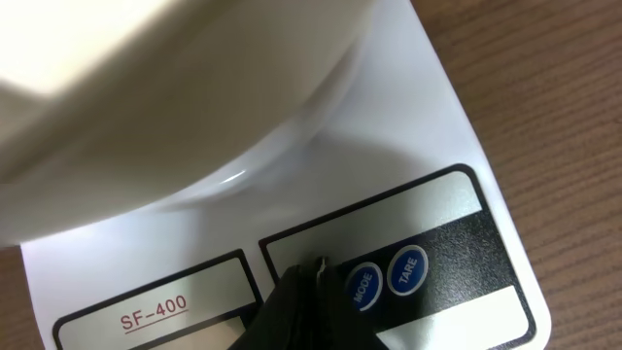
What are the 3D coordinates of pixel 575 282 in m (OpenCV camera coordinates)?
(0.087, 0.035, 0.103)

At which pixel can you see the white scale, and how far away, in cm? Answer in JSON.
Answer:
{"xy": [427, 146], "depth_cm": 9.4}

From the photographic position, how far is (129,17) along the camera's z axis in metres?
0.108

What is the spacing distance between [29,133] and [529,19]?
17.2 cm

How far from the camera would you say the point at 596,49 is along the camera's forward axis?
0.368 feet

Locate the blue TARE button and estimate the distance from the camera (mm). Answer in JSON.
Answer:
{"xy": [408, 269], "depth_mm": 92}

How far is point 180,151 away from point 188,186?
1.2cm

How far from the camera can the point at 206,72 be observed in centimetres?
8.9

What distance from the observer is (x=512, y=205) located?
10.9 centimetres

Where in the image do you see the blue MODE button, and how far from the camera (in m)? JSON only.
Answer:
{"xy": [362, 285], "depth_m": 0.093}

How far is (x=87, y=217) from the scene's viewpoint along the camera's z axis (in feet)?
0.327

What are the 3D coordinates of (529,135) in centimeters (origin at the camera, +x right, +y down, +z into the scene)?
(7.6, -1.4, 11.1)

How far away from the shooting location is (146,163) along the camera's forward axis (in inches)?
3.60

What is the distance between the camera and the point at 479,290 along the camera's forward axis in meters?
0.091

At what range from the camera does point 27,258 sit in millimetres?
103

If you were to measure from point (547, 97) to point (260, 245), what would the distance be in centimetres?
11.2
